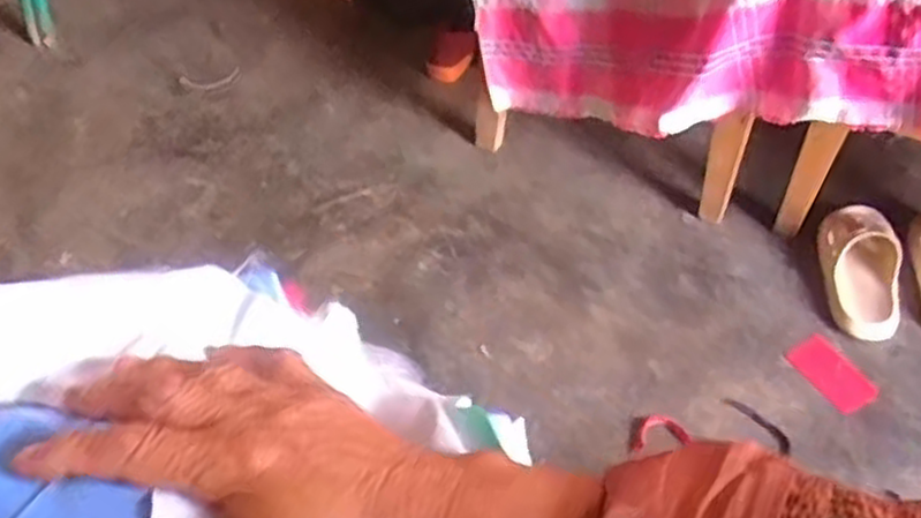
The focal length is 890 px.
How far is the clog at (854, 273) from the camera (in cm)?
118.3
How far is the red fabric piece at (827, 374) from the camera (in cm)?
106.0
